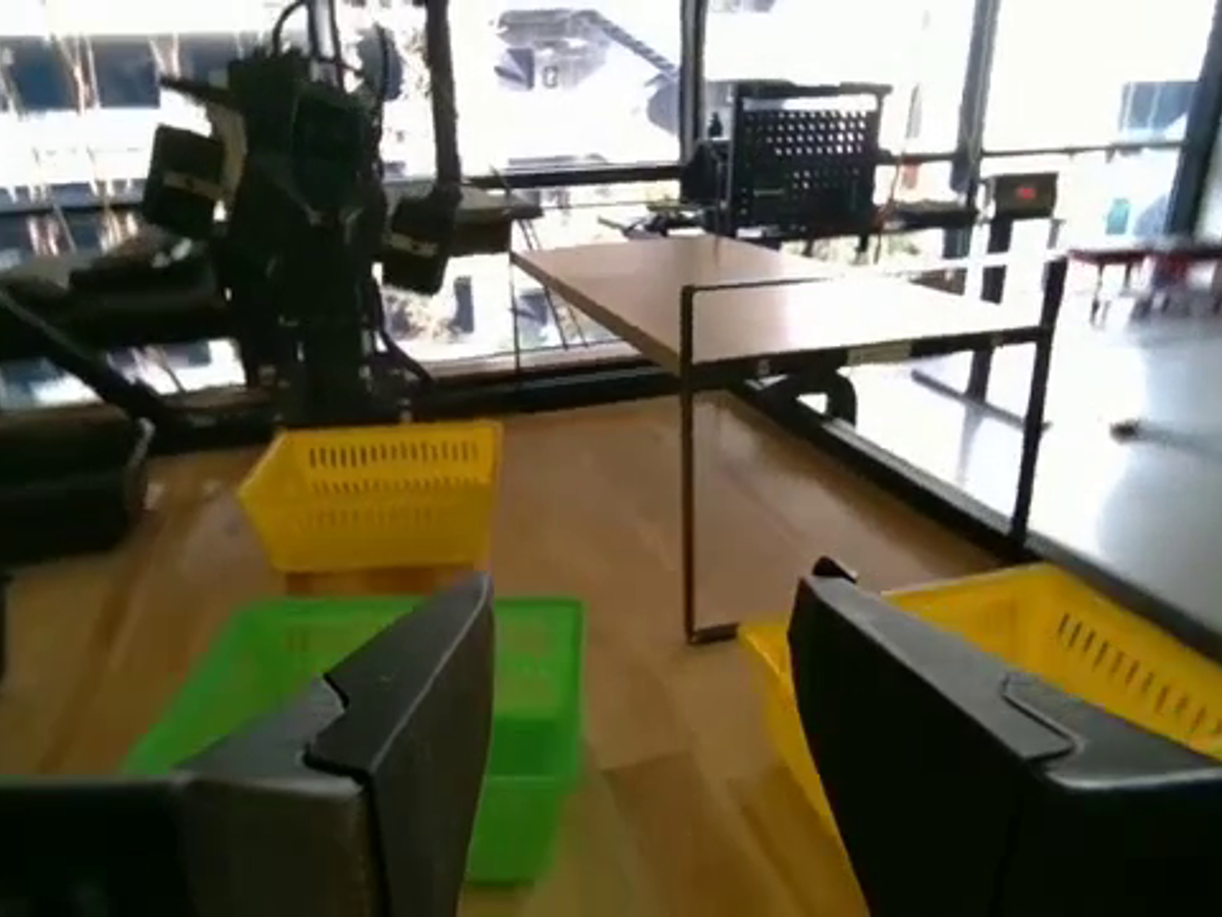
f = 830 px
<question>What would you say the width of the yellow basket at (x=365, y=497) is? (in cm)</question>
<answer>14.6</answer>
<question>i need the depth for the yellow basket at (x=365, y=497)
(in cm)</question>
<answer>48.8</answer>
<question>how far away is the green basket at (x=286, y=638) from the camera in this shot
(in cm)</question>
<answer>37.2</answer>
